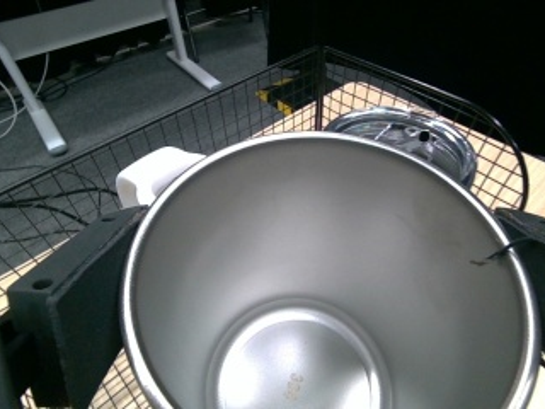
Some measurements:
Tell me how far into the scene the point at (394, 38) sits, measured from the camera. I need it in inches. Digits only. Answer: 33.5
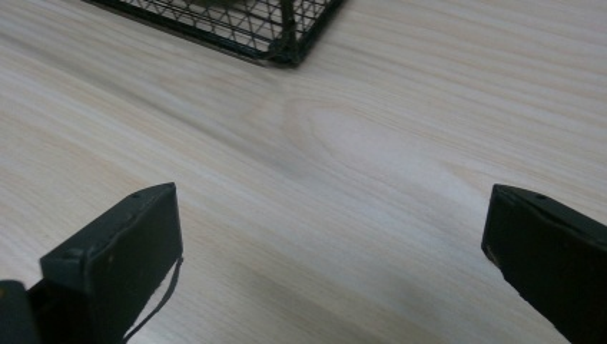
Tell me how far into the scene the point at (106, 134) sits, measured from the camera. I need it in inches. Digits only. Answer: 6.3
